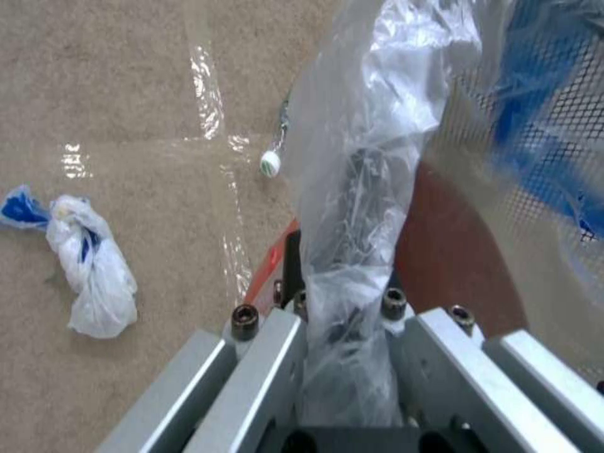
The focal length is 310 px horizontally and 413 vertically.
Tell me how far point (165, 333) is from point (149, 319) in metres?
0.025

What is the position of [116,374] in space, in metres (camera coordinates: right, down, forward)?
(-0.220, 0.134, 0.365)

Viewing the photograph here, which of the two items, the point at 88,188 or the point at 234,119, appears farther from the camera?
the point at 234,119

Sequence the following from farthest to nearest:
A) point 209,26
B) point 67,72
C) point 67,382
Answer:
point 209,26 > point 67,72 > point 67,382

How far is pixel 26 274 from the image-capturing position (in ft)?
1.196

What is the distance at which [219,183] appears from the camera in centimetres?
48.9

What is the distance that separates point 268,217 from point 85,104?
0.975ft

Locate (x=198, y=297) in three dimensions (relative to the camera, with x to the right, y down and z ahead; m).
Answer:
(-0.141, 0.075, 0.424)

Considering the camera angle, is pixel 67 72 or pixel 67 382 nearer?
pixel 67 382

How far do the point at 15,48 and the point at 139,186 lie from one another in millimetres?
233

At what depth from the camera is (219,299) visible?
43.3 centimetres

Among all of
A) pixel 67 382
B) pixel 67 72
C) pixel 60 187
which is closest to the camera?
pixel 67 382

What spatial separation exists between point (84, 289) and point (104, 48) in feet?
1.013

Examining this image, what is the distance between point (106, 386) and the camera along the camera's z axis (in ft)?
1.174

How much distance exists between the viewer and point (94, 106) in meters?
0.457

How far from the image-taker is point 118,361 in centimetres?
37.0

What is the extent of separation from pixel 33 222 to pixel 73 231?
0.186 feet

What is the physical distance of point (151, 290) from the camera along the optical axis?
0.407 meters

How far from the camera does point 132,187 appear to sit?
0.440 m

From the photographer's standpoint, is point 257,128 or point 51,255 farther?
point 257,128

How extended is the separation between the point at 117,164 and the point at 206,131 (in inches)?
5.36

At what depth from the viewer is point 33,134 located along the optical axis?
1.364 feet

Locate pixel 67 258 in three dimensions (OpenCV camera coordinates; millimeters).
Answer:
(-270, 29, 353)
